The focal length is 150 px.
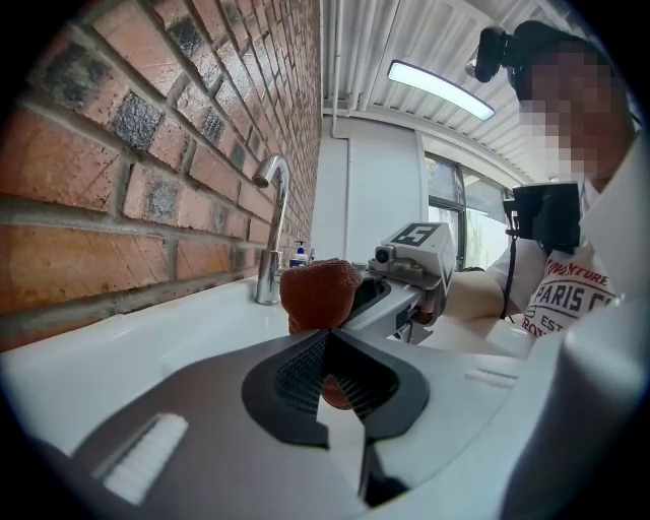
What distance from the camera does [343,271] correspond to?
105 millimetres

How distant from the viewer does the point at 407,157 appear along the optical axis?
1.451m

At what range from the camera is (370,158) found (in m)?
1.426

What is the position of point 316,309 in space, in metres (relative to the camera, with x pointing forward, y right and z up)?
(0.102, -0.007, -0.035)

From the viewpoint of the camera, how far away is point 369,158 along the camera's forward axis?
1.424m

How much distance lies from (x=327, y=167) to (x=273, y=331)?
1.586 meters

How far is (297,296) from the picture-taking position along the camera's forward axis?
0.339 ft

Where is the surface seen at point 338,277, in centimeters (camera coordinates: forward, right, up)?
(10.3, 0.9, -1.3)

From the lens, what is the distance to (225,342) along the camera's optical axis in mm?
148

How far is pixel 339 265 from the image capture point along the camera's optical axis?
106 millimetres

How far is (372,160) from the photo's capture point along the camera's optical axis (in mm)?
1424

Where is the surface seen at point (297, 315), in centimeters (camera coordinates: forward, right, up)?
(10.5, -2.1, -4.1)

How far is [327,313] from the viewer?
4.02 inches
